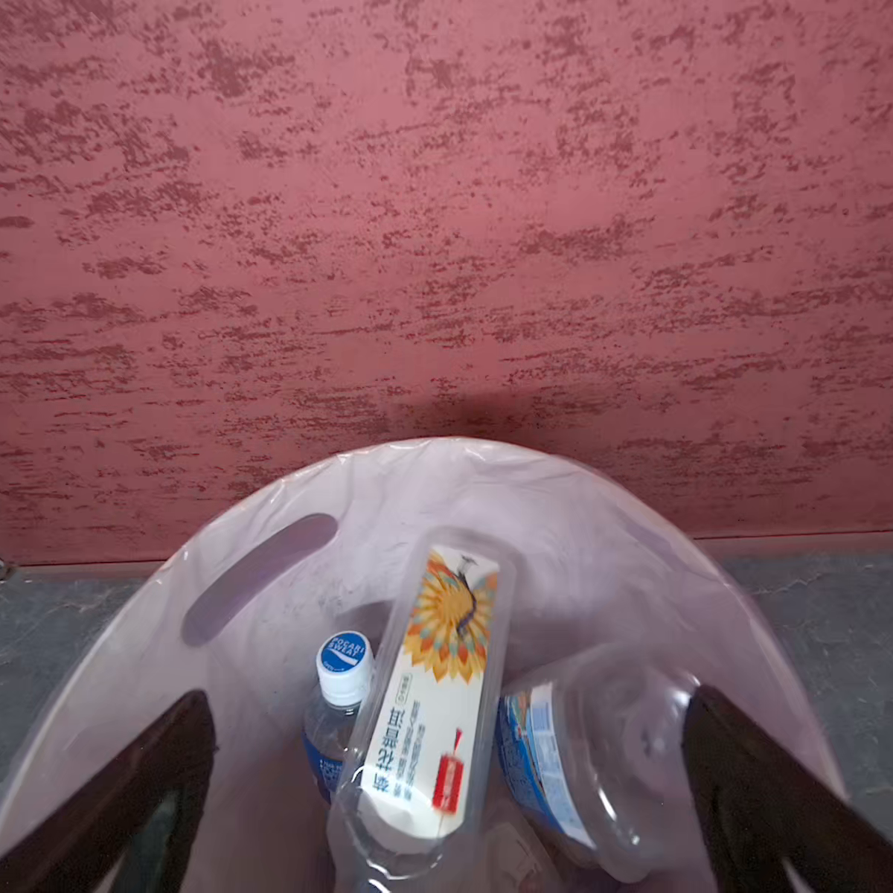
The blue-capped bottle located at [342, 679] or the pale blue label located at [551, 760]: which is farther from the fingertips of the gripper?
blue-capped bottle
Looking through the camera, how would the pale blue label located at [551, 760] have to move, left/right, up/down and forward/back, to end up at the white-and-orange flower label located at [439, 633]? Give it in mm.
left 48; up 37; forward 35
